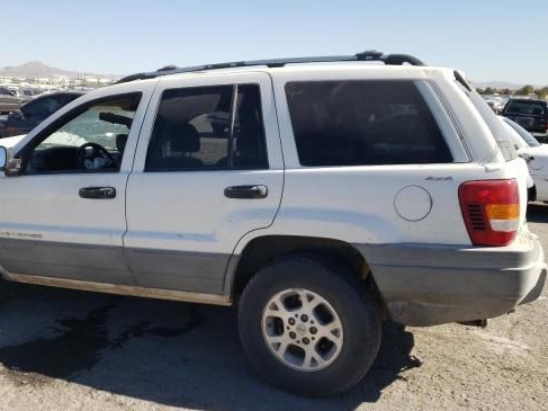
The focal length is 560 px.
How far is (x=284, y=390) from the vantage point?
3.33m

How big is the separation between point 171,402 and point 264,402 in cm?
54

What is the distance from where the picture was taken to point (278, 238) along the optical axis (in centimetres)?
337

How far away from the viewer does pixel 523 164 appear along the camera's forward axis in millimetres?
3524

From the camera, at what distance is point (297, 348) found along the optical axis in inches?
132

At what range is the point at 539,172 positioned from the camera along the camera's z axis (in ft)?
27.2

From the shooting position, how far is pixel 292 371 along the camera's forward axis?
10.8ft

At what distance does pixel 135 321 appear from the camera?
431cm

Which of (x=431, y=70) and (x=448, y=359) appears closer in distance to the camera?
(x=431, y=70)

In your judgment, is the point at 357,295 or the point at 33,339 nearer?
the point at 357,295

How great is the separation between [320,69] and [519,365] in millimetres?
2316

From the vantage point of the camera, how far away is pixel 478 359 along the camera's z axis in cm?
381

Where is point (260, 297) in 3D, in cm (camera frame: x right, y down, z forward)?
(-8, 54, 330)

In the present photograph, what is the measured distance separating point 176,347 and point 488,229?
2.21 m

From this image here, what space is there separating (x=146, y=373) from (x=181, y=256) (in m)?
0.78

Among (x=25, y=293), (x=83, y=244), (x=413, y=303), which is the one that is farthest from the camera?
(x=25, y=293)

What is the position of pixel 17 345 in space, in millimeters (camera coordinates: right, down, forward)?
(-1805, 981, 3851)

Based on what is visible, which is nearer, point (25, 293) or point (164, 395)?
point (164, 395)

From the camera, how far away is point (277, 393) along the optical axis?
10.9ft

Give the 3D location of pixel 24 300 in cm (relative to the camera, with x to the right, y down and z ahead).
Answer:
(-214, 81, 470)

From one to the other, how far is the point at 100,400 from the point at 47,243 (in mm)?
1275

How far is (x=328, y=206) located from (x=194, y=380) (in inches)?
54.1

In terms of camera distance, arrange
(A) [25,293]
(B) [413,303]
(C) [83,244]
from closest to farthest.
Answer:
(B) [413,303] < (C) [83,244] < (A) [25,293]
